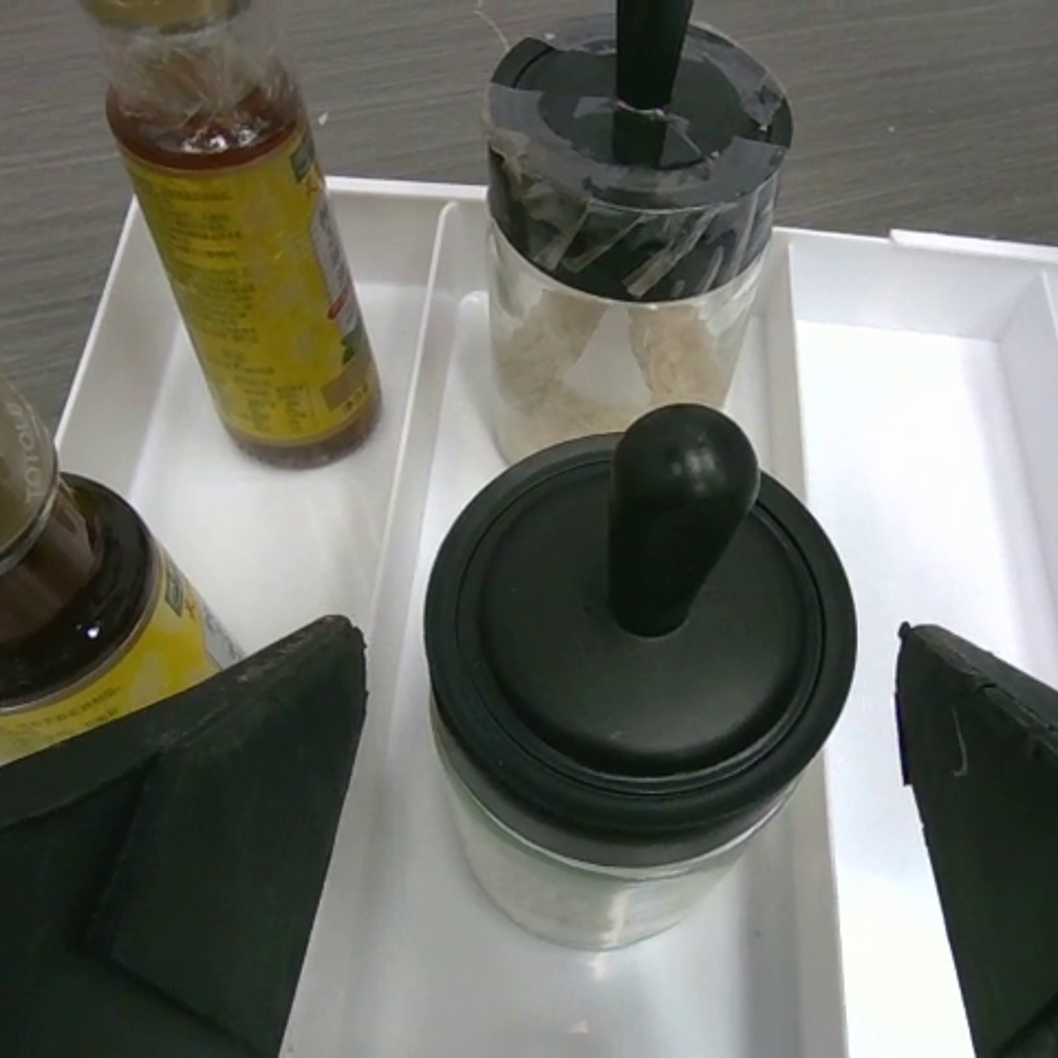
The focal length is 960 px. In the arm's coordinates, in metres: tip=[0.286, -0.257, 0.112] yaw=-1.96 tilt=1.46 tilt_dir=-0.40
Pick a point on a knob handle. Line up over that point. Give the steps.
Knob handle: pixel (688, 479)
Where the gripper would land: (629, 649)
Offset right in the picture ≈ -0.001 m
Offset up in the picture ≈ -0.009 m (measured parallel to the ground, though from here the point appears above the landing spot)
Picture right, in the arm's axes = (cos(yaw), sin(yaw)) = (cos(-1.96), sin(-1.96)) = (-0.379, -0.925)
Picture up, in the arm's axes = (-sin(yaw), cos(yaw)) = (0.925, -0.379)
Move = offset right * picture right + offset up * picture up = -0.001 * (-0.379, -0.925) + (-0.009) * (0.925, -0.379) = (-0.008, 0.004) m
Goal = tip + move = (0.286, -0.257) + (-0.008, 0.004) = (0.278, -0.253) m
Length of the move = sqrt((-0.008)^2 + 0.004^2) = 0.009 m
Lined up before the move (within 0.02 m)? 0.009 < 0.02, so yes
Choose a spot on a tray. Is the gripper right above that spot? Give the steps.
Tray: pixel (1056, 424)
Where the gripper would land: (629, 649)
Offset right in the picture ≈ 0.131 m
Offset up in the picture ≈ 0.113 m
Picture right, in the arm's axes = (cos(yaw), sin(yaw)) = (cos(-1.96), sin(-1.96)) = (-0.379, -0.925)
Picture up, in the arm's axes = (-sin(yaw), cos(yaw)) = (0.925, -0.379)
Move = offset right * picture right + offset up * picture up = 0.131 * (-0.379, -0.925) + 0.113 * (0.925, -0.379) = (0.055, -0.164) m
Goal = tip + move = (0.286, -0.257) + (0.055, -0.164) = (0.341, -0.421) m
Length of the move = sqrt(0.055^2 + (-0.164)^2) = 0.173 m
Lined up (within 0.02 m)? 0.173 >= 0.02, so no
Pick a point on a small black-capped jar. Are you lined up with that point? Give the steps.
Small black-capped jar: pixel (629, 188)
Where the gripper would land: (629, 649)
Offset right in the picture ≈ -0.004 m
Offset up in the picture ≈ 0.085 m
Picture right, in the arm's axes = (cos(yaw), sin(yaw)) = (cos(-1.96), sin(-1.96)) = (-0.379, -0.925)
Picture up, in the arm's axes = (-sin(yaw), cos(yaw)) = (0.925, -0.379)
Move = offset right * picture right + offset up * picture up = -0.004 * (-0.379, -0.925) + 0.085 * (0.925, -0.379) = (0.080, -0.029) m
Goal = tip + move = (0.286, -0.257) + (0.080, -0.029) = (0.366, -0.286) m
Length of the move = sqrt(0.080^2 + (-0.029)^2) = 0.085 m
Lined up (within 0.02 m)? 0.085 >= 0.02, so no
